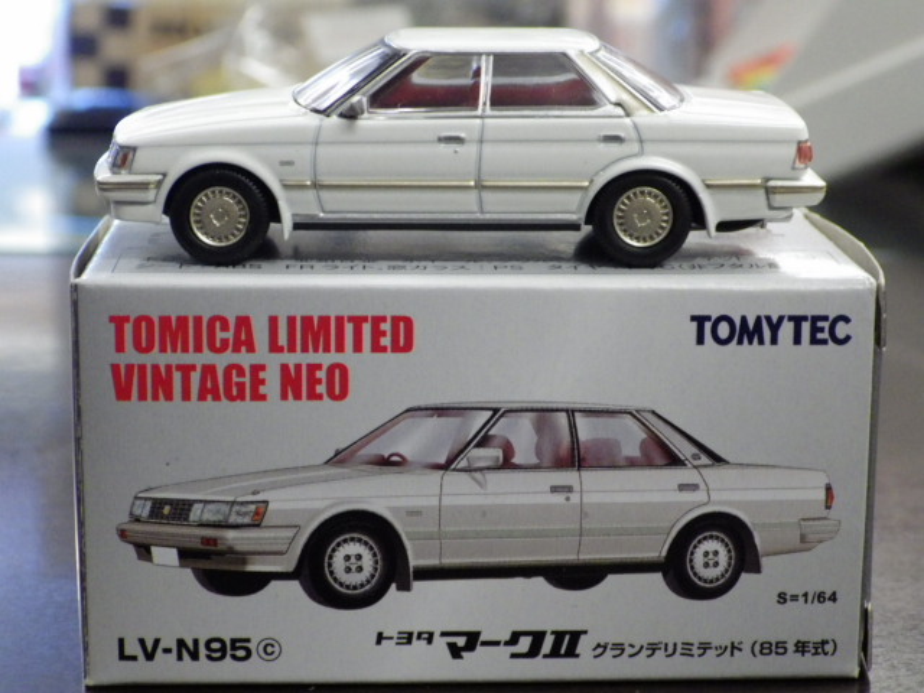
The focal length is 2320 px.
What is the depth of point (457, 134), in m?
0.227
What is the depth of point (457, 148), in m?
0.227
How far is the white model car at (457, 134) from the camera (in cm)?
23.8
